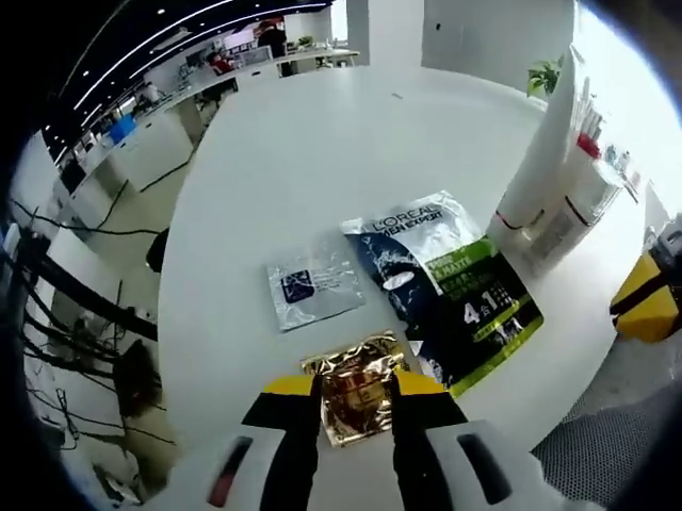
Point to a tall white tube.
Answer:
[544,149]

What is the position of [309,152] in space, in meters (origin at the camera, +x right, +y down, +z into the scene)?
(-0.055, -0.152, 0.262)

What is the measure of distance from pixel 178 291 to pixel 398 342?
20.0 centimetres

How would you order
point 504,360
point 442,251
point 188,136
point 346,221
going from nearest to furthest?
1. point 504,360
2. point 442,251
3. point 346,221
4. point 188,136

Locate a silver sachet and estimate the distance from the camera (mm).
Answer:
[312,293], 162 mm

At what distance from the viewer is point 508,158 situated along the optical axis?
0.261 meters

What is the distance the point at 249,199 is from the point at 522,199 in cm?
25.8

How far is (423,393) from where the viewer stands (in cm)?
7.8

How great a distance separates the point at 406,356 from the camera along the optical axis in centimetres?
13.6

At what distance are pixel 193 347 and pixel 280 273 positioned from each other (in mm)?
99

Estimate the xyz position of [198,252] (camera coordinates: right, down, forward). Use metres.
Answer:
(-0.154, -0.017, 0.189)

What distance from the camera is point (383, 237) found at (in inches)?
7.09

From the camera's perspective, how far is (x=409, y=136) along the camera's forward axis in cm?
27.8

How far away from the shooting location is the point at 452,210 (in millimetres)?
195

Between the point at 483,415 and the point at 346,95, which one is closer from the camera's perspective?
the point at 483,415

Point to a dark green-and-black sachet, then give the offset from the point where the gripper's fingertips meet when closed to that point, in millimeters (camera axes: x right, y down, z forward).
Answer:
(448, 282), offset (75, -40, 34)

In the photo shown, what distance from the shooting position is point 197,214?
0.718 feet

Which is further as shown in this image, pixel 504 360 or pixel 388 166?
pixel 388 166

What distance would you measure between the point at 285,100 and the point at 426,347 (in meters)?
0.582

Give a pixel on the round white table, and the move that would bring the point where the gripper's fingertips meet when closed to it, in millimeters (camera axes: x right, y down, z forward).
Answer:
(321,138), offset (-41, -237, 157)

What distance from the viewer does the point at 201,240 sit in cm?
19.7

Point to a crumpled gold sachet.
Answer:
[358,372]
